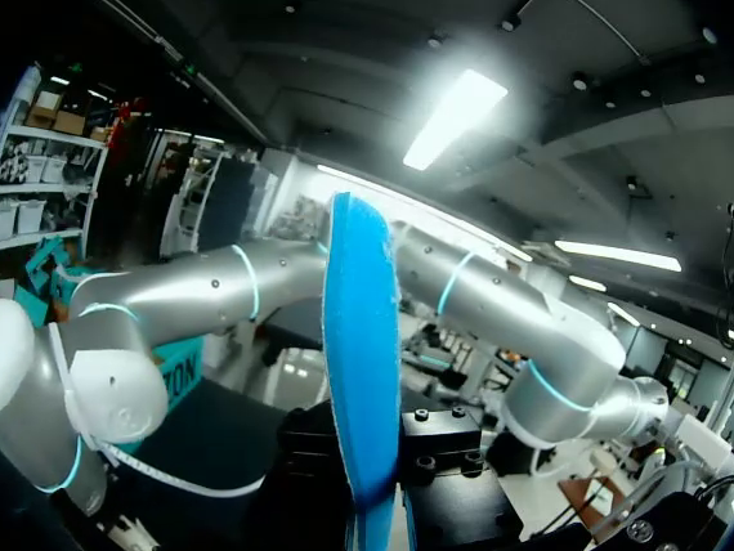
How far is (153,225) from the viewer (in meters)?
3.252

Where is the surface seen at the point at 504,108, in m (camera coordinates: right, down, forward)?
(1.272, -1.612, 1.994)

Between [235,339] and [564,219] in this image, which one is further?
[564,219]

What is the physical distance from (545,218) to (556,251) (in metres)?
1.016

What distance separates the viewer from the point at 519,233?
15.172ft

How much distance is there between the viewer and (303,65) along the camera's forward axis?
255.2cm

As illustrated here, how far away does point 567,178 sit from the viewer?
235.1cm

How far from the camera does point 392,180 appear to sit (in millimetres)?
4717

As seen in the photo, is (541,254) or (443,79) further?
(541,254)

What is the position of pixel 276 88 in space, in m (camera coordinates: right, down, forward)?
(-1.487, -3.031, 3.453)

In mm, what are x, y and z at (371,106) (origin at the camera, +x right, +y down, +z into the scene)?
(36, -2243, 3105)

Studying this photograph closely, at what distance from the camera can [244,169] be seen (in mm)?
1619

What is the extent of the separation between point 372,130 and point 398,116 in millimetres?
763

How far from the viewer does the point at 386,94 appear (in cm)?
272.2

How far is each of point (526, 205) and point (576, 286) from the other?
8.666 feet

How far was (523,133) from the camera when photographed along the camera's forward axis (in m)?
2.080

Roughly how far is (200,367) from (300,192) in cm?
465.0

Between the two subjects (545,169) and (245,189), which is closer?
(245,189)

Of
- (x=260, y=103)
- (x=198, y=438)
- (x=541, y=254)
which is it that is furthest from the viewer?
(x=541, y=254)

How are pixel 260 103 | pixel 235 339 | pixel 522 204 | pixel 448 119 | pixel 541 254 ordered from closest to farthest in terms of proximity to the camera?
1. pixel 235 339
2. pixel 448 119
3. pixel 260 103
4. pixel 522 204
5. pixel 541 254

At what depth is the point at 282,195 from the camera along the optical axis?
485.0 centimetres

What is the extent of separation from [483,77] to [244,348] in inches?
83.71

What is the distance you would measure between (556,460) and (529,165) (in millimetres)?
3226
